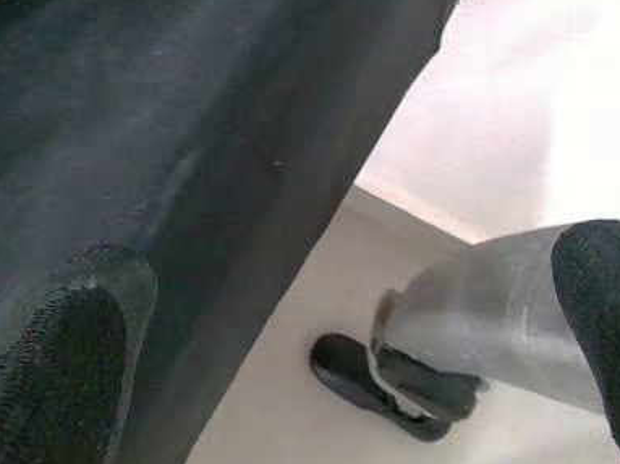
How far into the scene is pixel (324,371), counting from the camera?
I'd estimate 32.8 in.
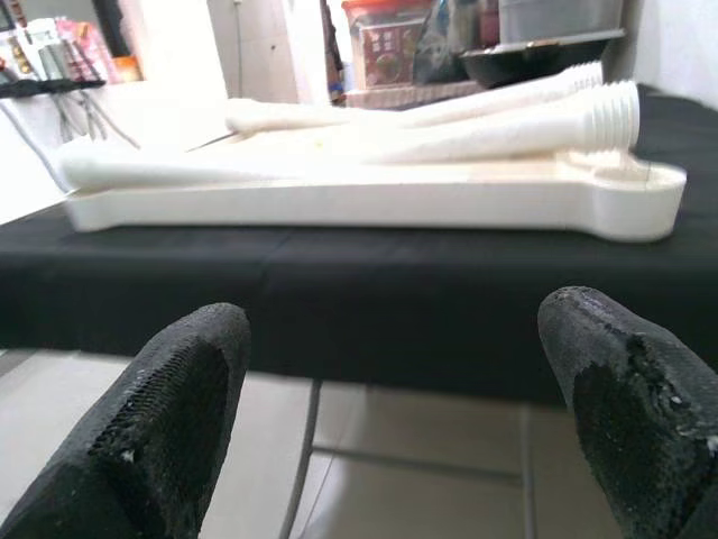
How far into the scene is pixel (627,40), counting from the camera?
I'd estimate 40.5 in.
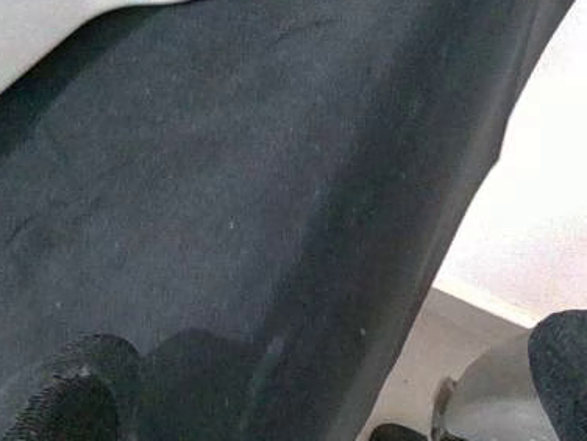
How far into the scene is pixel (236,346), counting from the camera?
I'd estimate 4.9 in.
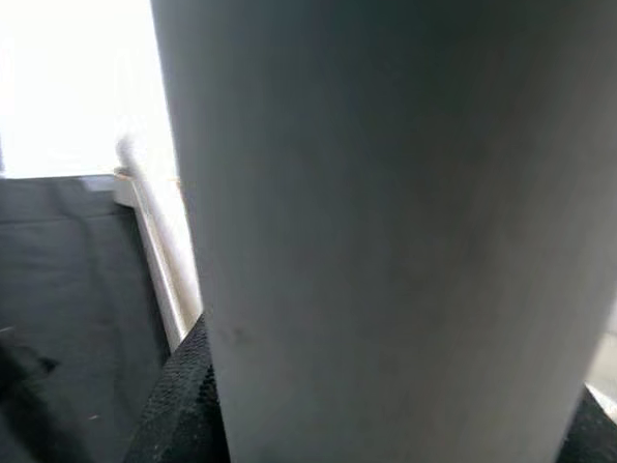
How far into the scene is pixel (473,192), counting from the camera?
I'd estimate 1.6 in.
